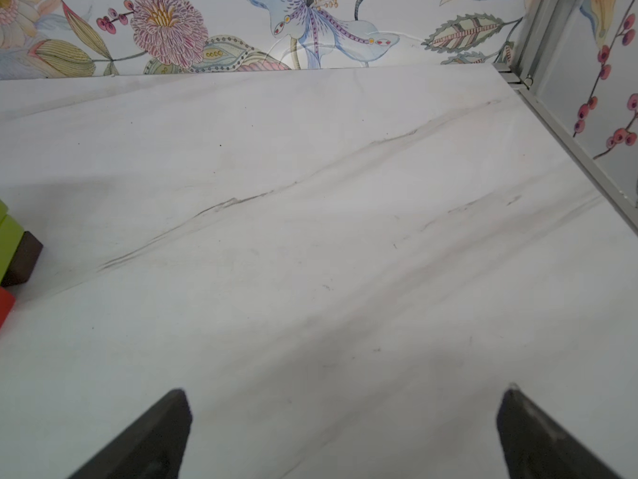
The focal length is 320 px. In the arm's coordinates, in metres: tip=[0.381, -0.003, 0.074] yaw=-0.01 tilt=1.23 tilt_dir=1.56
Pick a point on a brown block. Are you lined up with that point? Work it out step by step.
Brown block: pixel (21, 258)
Going straight down, the gripper lands at: (338, 454)
Offset right in the image ≈ -0.196 m
Offset up in the image ≈ 0.096 m
Image right, in the arm's axes = (cos(yaw), sin(yaw)) = (cos(-0.01), sin(-0.01)) = (1.000, -0.010)
Image up, in the arm's axes = (-sin(yaw), cos(yaw)) = (0.010, 1.000)
Move = offset right × image right + offset up × image up = -0.196 × (1.000, -0.010) + 0.096 × (0.010, 1.000) = (-0.195, 0.098) m
Goal = tip + move = (0.381, -0.003) + (-0.195, 0.098) = (0.186, 0.095) m
Distance to move = √((-0.195)² + 0.098²) = 0.218 m
Lined up (within 0.02 m)? 0.218 ≥ 0.02, so no
